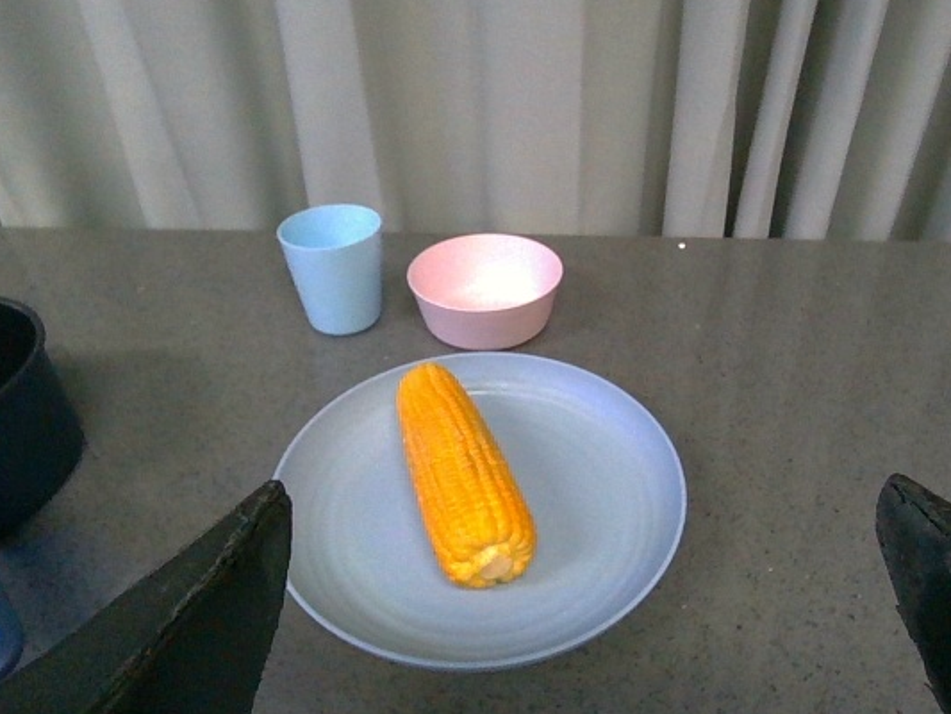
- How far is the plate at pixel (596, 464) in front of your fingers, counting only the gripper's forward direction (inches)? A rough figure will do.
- Around 10 inches
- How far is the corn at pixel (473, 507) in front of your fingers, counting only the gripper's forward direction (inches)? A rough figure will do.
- Around 7 inches
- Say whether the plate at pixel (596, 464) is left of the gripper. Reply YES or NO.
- NO
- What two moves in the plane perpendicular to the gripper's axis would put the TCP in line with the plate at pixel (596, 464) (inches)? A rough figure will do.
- Right by 1 inch, down by 8 inches
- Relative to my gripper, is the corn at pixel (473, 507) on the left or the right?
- Left
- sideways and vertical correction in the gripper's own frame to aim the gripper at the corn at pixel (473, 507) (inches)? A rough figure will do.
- Left by 1 inch; down by 7 inches
